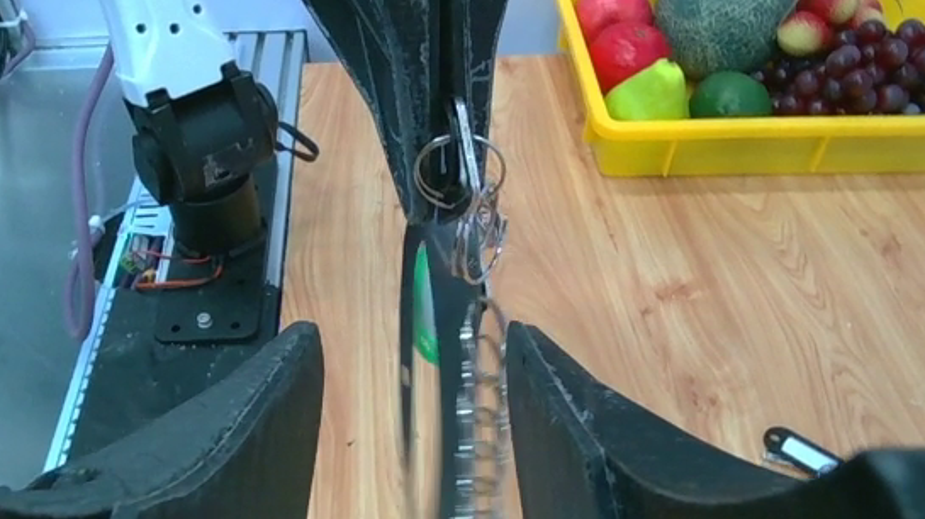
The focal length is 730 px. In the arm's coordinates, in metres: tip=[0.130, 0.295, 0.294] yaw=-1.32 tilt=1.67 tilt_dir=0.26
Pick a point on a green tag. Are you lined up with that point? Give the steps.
Green tag: pixel (425, 329)
Going straight down, the gripper lands at: (391, 366)
Offset right in the picture ≈ 0.007 m
Offset up in the picture ≈ 0.006 m
Picture right, in the arm's axes = (cos(yaw), sin(yaw)) = (cos(-1.32), sin(-1.32)) = (0.248, -0.969)
Picture up, in the arm's axes = (-sin(yaw), cos(yaw)) = (0.969, 0.248)
Move = offset right * picture right + offset up * picture up = 0.007 * (0.248, -0.969) + 0.006 * (0.969, 0.248) = (0.008, -0.005) m
Goal = tip + move = (0.130, 0.295) + (0.008, -0.005) = (0.138, 0.290) m
Distance to move = sqrt(0.008^2 + (-0.005)^2) = 0.009 m
Lined up (within 0.02 m)? 0.009 < 0.02, so yes
